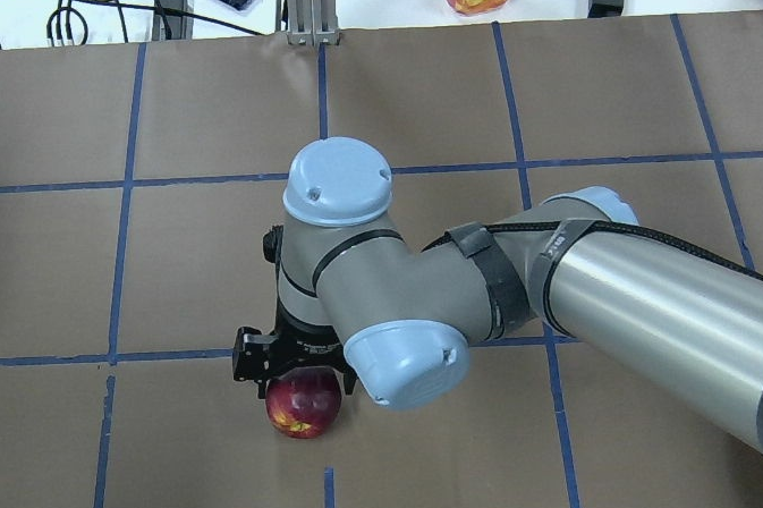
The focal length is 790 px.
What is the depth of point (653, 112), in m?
0.99
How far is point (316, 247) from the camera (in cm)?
57.2
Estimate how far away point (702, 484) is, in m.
0.80
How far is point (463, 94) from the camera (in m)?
1.02
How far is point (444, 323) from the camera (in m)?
0.52
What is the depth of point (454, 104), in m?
1.01
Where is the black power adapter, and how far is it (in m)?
(180, 26), 1.161 m
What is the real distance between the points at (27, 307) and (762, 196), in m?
0.88
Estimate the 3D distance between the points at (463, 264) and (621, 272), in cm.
11.1
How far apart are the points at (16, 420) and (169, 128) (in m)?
0.42
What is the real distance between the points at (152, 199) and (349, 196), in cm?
50.0
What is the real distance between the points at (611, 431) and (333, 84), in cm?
56.1
